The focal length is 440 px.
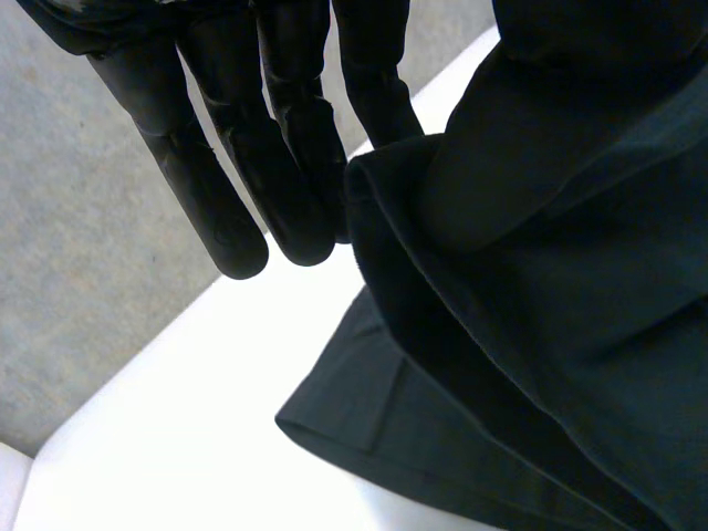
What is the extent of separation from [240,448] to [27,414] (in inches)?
20.19

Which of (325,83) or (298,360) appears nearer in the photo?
(298,360)

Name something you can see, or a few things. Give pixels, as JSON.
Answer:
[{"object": "cloth", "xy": [532, 288]}]

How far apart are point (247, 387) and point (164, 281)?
37.1cm

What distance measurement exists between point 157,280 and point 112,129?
25.1 cm

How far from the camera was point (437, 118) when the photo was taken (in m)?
0.750

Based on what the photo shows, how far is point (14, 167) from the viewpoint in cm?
62.3

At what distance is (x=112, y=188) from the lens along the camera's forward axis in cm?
68.6

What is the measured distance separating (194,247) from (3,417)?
39.2 cm

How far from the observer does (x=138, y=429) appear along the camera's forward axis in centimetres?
54.6

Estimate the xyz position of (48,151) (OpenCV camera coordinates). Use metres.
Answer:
(-0.455, -0.175, 0.637)

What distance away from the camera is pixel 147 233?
72.4cm

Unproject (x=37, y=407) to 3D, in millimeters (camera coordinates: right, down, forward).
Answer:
(-514, 224, 695)

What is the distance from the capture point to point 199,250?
768 millimetres

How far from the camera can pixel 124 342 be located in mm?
739

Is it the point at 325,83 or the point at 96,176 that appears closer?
the point at 96,176

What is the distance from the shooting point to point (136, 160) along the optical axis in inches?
27.35

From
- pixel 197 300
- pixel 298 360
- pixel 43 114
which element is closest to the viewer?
pixel 298 360
